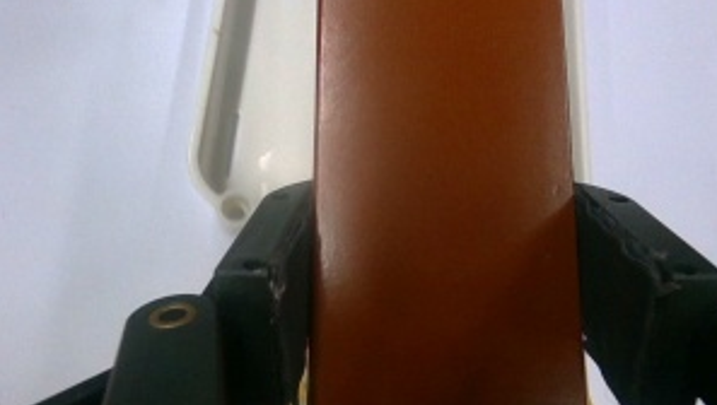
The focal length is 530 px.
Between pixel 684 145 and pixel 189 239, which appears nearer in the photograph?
pixel 189 239

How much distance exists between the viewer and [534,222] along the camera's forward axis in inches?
3.19

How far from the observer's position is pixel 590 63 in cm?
34.5

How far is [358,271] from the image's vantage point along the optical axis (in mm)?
80

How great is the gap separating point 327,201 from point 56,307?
0.222 m

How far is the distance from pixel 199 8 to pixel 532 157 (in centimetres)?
26.1

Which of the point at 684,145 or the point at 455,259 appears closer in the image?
the point at 455,259

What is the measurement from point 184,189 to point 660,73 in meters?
0.324

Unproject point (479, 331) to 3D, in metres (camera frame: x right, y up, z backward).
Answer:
(0.018, -0.019, -0.078)

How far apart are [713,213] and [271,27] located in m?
0.313

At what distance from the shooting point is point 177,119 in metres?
0.280

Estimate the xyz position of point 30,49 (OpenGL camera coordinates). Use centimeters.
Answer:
(-16.4, 7.7, -27.1)

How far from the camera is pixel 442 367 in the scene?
7.7 centimetres

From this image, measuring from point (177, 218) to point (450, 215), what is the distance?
0.709ft

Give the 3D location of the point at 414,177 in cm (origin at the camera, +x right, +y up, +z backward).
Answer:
(0.9, 0.4, -8.2)

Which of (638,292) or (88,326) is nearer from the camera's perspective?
(638,292)

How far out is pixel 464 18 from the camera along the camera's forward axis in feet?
0.283

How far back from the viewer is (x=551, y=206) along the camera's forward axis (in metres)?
0.081

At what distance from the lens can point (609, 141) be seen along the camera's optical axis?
0.336 metres

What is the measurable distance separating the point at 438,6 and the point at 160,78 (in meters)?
0.230

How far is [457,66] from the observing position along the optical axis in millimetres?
85

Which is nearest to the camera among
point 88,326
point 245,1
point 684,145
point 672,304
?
point 672,304

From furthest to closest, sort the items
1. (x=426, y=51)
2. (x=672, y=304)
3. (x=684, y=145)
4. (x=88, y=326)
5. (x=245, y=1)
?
(x=684, y=145)
(x=245, y=1)
(x=88, y=326)
(x=426, y=51)
(x=672, y=304)
